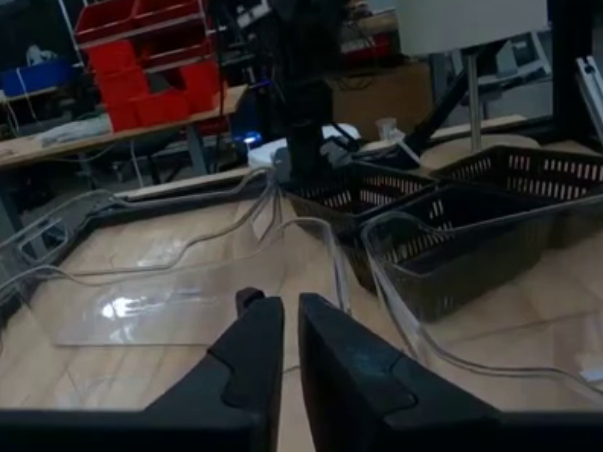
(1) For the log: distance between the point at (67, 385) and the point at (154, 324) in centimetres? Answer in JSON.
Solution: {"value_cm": 9.8}
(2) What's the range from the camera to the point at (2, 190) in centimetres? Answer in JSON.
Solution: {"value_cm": 257.5}
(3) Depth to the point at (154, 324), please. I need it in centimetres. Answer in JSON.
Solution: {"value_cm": 47.3}
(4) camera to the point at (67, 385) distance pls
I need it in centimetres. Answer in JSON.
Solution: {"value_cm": 40.5}
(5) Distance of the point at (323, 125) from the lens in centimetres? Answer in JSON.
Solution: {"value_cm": 71.9}
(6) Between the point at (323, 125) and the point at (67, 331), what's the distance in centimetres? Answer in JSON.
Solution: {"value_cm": 43.7}
